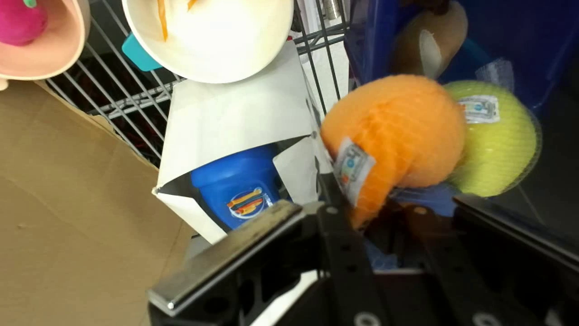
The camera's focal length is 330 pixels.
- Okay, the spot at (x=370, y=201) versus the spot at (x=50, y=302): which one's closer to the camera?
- the spot at (x=370, y=201)
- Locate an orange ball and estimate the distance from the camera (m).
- (x=403, y=126), 0.133 meters
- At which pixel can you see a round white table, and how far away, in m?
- round white table not visible
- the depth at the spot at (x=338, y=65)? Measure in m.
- 0.375 meters
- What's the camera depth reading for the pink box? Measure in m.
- can't see any pink box
